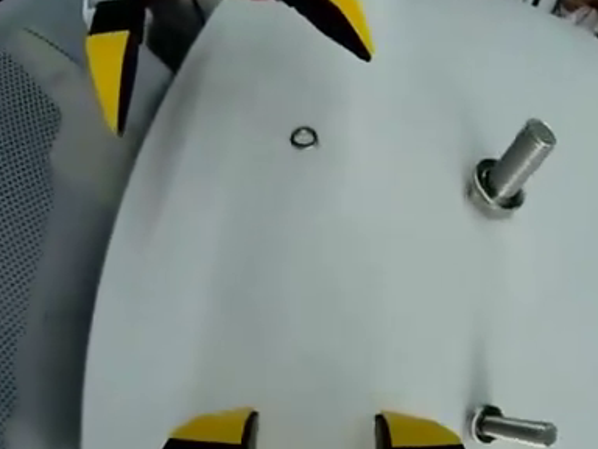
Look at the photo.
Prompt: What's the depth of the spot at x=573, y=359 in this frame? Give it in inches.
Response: Close to 5 in.

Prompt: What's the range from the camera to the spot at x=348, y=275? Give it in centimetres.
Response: Estimated at 16 cm.

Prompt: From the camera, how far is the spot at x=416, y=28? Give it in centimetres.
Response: Its depth is about 27 cm.

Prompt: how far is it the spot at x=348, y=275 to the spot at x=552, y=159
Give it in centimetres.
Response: The distance is about 19 cm.

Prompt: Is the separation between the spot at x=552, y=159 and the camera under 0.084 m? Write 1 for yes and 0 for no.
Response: 0

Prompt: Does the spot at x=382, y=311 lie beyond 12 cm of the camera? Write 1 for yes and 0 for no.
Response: 1

